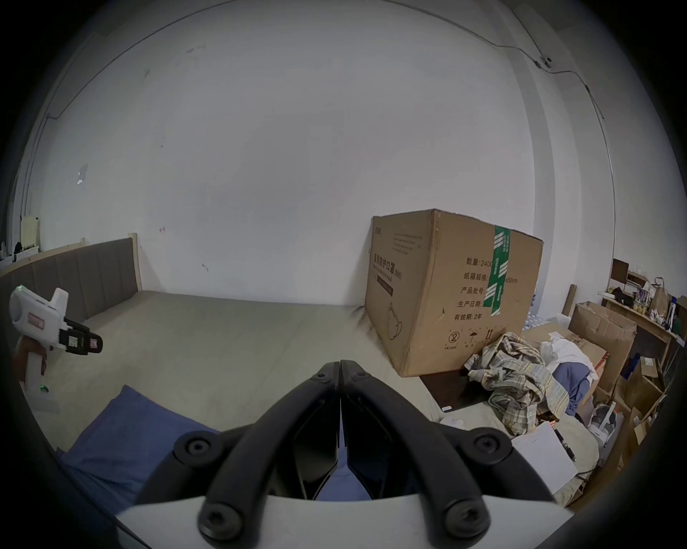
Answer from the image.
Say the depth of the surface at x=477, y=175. 40.2 in.
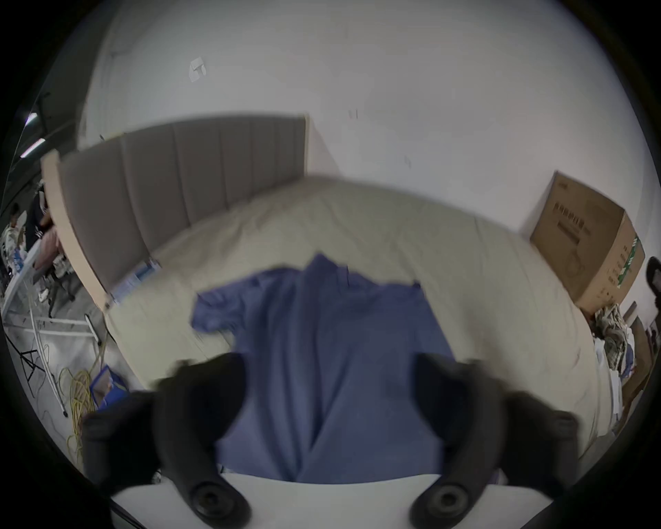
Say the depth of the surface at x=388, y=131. 33.3 in.
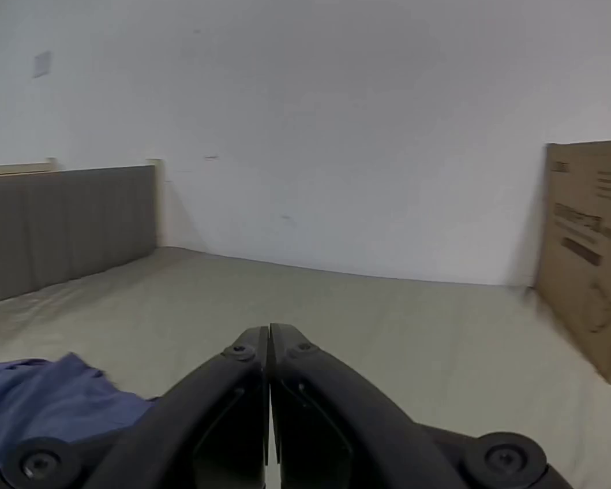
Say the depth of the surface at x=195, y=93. 47.2 in.
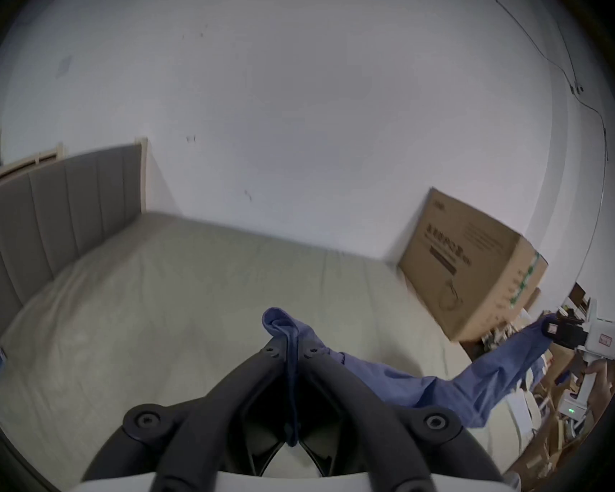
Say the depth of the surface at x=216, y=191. 35.5 in.
